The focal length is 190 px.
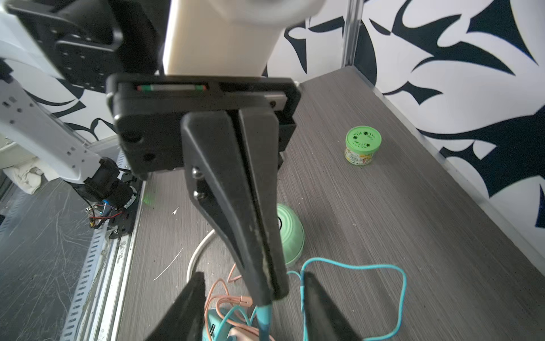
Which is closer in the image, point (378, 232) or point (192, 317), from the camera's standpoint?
point (192, 317)

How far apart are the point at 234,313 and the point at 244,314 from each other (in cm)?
1.7

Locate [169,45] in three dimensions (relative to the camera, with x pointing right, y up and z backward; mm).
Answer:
(-41, 52, -84)

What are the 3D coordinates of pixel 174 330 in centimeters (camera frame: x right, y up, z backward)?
(-2.9, -4.8, -6.2)

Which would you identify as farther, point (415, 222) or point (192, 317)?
point (415, 222)

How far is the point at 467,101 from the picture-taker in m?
0.351

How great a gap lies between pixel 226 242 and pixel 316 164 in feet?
1.316

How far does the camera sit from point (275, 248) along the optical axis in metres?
0.078

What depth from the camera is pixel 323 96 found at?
589 mm

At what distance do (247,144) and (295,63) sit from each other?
26.40 inches

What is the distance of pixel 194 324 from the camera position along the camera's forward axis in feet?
0.258

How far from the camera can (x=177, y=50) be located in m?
0.086

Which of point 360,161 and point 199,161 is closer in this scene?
point 199,161

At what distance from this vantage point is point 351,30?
59.1 centimetres

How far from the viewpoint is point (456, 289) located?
0.951 ft

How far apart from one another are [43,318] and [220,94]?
64.1 cm

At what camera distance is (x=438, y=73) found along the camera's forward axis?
1.265 ft
